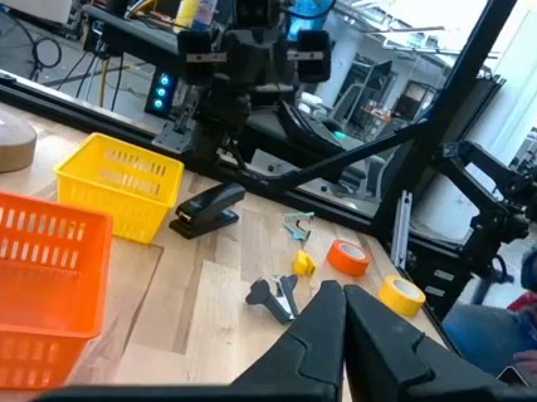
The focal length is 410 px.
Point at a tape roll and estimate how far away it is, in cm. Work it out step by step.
Position in the image: (400, 295)
Edges: (381, 286), (420, 306)
Apparent size = √((420 − 381)² + (306 − 286)²) = 44 px
True size ≈ 6.0 cm
Depth = focal length × true size ÷ apparent size = 410 × 6.0 ÷ 44 = 55.9 cm
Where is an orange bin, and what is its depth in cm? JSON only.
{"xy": [4, 251], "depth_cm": 32.2}
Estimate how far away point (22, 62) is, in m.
3.208
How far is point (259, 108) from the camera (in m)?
1.161
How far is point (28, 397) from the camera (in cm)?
23.8
